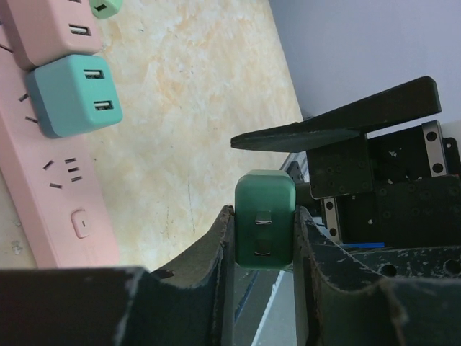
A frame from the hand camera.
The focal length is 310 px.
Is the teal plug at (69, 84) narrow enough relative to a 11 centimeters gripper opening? Yes
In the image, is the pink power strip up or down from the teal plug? Down
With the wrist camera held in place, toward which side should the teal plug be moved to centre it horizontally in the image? Right
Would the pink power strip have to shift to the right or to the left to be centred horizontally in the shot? Right
